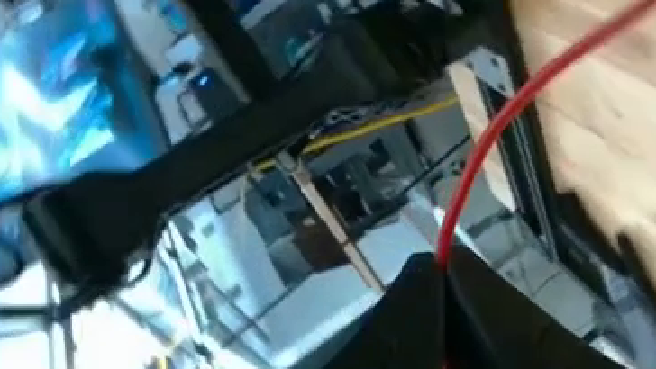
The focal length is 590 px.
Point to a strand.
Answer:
(619, 31)

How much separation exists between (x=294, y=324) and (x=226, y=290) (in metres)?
0.595

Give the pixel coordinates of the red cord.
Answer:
(447, 229)

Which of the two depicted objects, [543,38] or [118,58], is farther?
[118,58]

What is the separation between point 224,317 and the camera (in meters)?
4.522

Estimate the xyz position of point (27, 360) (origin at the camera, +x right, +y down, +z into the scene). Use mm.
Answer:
(-1742, 1033, 3632)

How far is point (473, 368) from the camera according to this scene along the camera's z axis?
0.255ft

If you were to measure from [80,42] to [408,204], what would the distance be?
302.4cm

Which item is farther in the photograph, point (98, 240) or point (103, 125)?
point (103, 125)

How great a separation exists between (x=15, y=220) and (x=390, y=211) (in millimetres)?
3629

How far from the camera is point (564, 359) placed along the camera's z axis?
2.42 inches

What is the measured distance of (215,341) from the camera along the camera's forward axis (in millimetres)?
4516

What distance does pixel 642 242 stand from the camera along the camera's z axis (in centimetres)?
52.2

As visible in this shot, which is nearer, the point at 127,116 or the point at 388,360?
the point at 388,360

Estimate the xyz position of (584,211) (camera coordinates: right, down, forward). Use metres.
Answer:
(0.277, 0.029, 0.602)

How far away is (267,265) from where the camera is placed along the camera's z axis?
4470 millimetres

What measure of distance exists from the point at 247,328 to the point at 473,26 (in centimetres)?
422.1

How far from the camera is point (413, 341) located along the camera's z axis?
0.219 ft

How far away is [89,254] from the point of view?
1.385 feet
